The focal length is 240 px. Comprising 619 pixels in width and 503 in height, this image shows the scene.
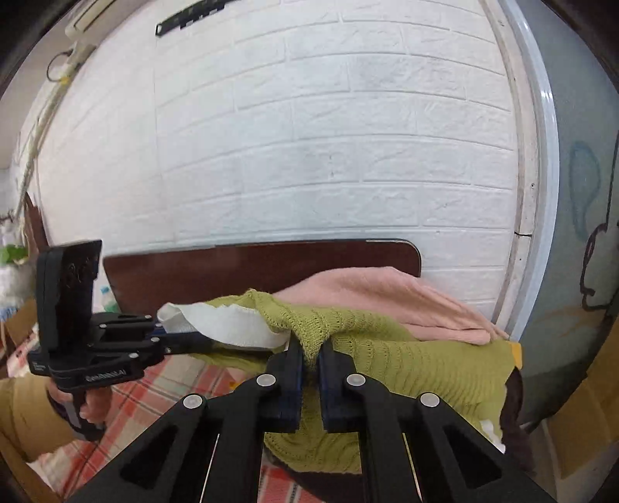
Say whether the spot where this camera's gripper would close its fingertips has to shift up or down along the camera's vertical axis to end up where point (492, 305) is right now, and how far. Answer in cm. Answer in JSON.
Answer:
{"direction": "down", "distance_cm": 4.3}

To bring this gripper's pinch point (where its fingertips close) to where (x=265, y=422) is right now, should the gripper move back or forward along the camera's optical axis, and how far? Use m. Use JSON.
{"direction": "back", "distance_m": 0.067}

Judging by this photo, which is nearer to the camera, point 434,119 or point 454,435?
point 454,435

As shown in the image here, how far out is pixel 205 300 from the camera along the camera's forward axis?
1.601 ft

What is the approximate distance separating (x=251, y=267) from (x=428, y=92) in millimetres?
427

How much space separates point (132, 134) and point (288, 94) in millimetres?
375

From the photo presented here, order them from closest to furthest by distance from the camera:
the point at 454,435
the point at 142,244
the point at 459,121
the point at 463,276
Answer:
the point at 454,435, the point at 459,121, the point at 463,276, the point at 142,244

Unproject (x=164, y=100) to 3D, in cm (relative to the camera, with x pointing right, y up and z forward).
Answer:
(-28.8, 33.3, 32.0)

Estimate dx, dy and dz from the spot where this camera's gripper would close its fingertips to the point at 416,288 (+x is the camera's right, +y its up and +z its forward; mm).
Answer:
(147, 9, 179)

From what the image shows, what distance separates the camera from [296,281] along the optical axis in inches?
16.60

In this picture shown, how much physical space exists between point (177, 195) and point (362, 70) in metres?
0.412

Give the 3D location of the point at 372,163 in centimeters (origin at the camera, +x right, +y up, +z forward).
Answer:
(9.7, 16.0, 33.3)

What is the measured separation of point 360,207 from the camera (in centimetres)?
37.1

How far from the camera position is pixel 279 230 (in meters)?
0.415

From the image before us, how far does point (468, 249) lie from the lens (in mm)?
357

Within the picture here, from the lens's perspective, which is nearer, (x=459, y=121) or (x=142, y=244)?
(x=459, y=121)

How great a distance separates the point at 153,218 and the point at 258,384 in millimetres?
536

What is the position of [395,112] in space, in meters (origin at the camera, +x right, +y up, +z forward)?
(0.128, 0.231, 0.284)

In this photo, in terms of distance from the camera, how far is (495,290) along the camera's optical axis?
1.233 ft

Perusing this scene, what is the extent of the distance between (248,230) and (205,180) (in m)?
0.130

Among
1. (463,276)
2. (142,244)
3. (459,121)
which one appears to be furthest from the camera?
(142,244)

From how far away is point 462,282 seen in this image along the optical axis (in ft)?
1.271

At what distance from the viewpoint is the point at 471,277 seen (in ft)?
1.243

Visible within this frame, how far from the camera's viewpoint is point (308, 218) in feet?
1.302

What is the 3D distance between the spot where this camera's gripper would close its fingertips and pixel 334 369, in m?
0.045

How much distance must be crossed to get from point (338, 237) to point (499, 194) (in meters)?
0.296

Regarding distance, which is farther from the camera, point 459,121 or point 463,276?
point 463,276
